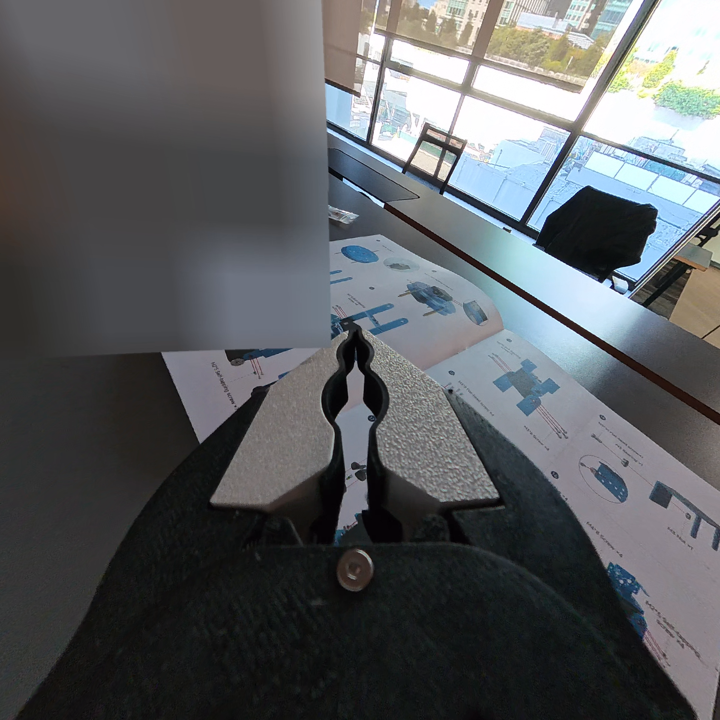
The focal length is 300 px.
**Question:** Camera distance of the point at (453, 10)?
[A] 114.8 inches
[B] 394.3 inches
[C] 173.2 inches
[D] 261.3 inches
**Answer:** [A]

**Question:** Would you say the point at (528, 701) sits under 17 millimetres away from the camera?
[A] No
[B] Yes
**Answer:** [A]

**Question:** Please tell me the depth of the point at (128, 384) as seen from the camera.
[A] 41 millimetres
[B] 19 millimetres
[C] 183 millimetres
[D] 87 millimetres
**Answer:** [C]

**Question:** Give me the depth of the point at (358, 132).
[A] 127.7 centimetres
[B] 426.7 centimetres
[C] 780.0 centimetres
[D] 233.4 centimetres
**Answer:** [B]

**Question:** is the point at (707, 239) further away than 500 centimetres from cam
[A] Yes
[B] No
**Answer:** [B]

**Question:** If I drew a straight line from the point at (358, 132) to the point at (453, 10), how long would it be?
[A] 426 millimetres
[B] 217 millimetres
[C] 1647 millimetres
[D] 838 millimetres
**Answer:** [C]

